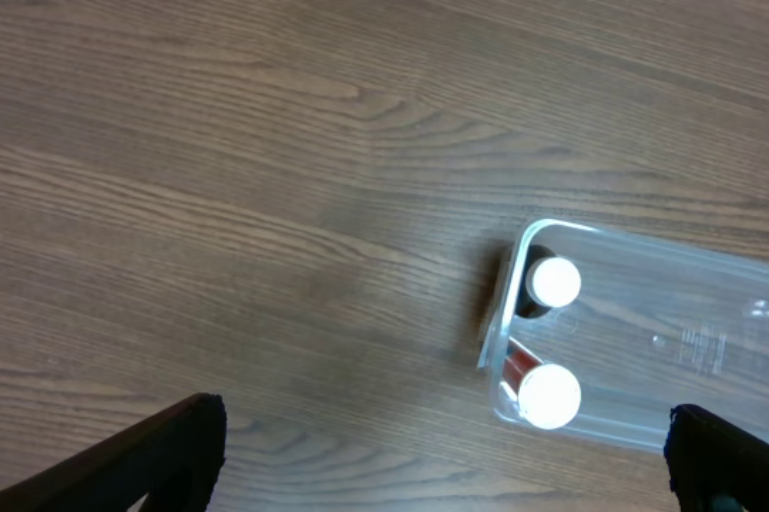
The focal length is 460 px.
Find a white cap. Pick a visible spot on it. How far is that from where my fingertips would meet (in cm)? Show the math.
Where the fingertips would meet: pixel (440, 420), depth ≈ 9.5 cm
White cap: pixel (548, 393), depth ≈ 24.6 cm
Forward = object depth - fingertip depth = 24.6 - 9.5 = 15.1 cm
Right of the fingertips ≈ 5.6 cm
Down from the fingertips ≈ 3.9 cm
Total distance = √(forward² + right² + down²) = √(15.1² + 5.6² + 3.9²) = 16.6 cm
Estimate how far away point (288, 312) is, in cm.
37.2
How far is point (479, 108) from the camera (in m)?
0.39
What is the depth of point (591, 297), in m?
0.39
